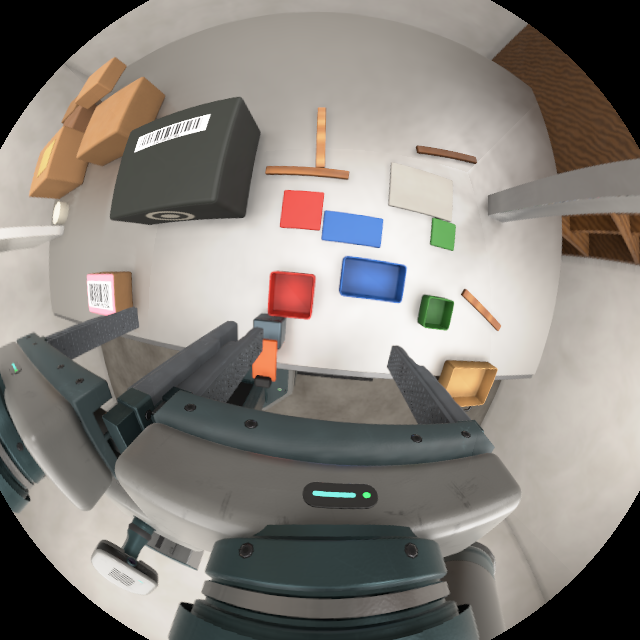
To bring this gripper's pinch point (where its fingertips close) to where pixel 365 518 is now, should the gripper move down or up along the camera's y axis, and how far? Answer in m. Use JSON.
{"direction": "down", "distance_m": 0.019}

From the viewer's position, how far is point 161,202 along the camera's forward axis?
27.5cm

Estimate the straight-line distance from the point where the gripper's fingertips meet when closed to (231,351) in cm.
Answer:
9.5

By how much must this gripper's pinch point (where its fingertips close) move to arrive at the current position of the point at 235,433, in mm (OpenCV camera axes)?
(-34, 9, -147)

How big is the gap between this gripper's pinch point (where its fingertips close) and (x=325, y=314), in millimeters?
270

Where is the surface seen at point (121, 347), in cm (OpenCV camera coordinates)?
(-189.8, 26.3, 146.8)

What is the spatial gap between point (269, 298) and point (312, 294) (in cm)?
8.7

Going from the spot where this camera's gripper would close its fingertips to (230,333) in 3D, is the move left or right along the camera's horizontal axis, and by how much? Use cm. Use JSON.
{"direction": "left", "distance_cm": 7.9}

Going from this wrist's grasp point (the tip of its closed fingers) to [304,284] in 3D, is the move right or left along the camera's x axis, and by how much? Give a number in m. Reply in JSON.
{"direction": "left", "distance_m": 0.039}

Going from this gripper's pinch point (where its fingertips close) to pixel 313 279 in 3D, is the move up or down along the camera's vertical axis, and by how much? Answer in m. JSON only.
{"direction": "up", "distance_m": 0.112}

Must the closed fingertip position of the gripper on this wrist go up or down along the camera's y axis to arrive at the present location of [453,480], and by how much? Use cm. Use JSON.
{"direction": "down", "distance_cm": 2.1}

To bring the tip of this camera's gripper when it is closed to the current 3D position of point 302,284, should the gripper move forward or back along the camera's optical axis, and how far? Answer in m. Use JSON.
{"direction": "forward", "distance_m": 0.249}

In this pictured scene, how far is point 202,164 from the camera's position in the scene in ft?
0.852

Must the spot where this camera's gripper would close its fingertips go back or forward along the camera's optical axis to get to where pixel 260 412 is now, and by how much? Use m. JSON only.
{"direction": "back", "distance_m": 0.134}

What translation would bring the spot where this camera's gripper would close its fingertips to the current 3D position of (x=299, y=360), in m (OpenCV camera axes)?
(-0.055, 0.067, 0.297)

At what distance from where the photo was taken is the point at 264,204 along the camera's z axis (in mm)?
415

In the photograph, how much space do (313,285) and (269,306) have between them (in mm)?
100

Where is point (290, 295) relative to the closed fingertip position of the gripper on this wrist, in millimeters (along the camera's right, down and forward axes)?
(-70, -80, 256)

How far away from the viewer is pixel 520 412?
1133 millimetres

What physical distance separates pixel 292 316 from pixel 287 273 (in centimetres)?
8.7
